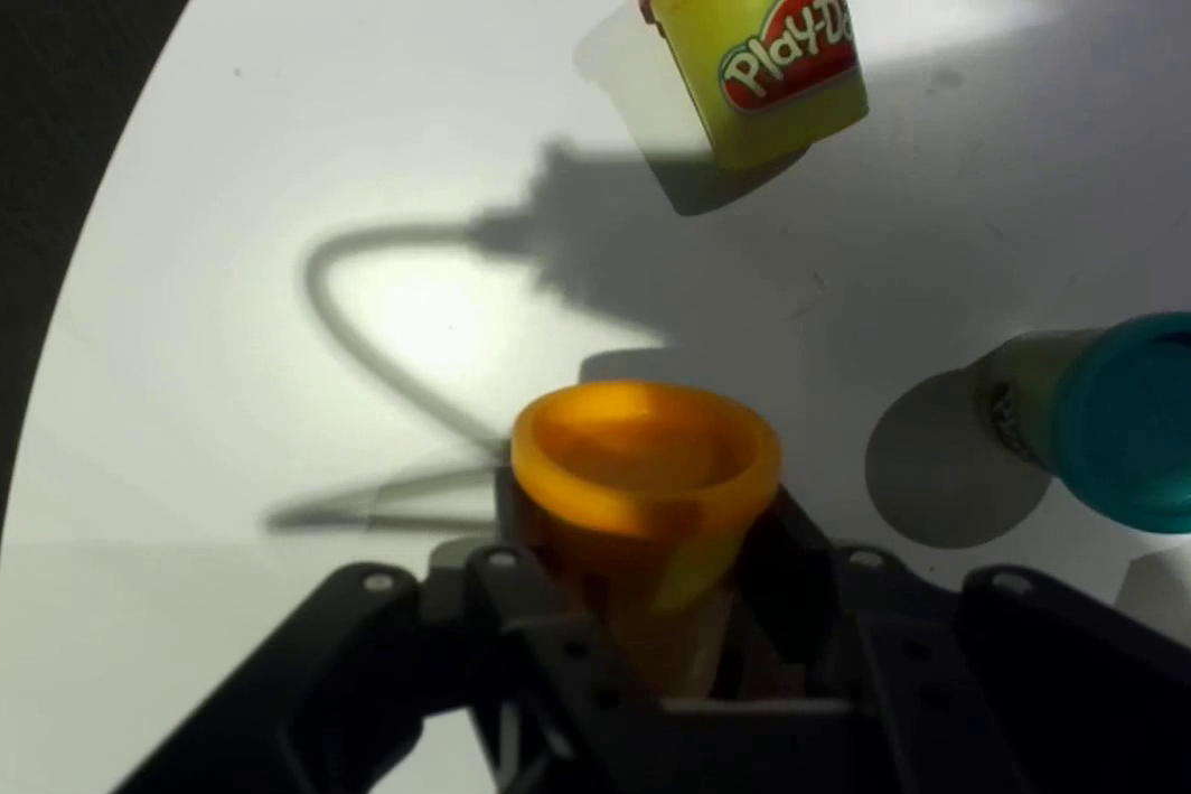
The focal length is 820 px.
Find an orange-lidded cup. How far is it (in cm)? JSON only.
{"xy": [645, 457], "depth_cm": 17.5}
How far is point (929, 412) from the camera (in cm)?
24.4
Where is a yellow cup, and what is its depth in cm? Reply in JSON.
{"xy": [765, 52], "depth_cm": 19.5}
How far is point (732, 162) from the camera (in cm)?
21.6
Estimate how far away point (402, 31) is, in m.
0.239
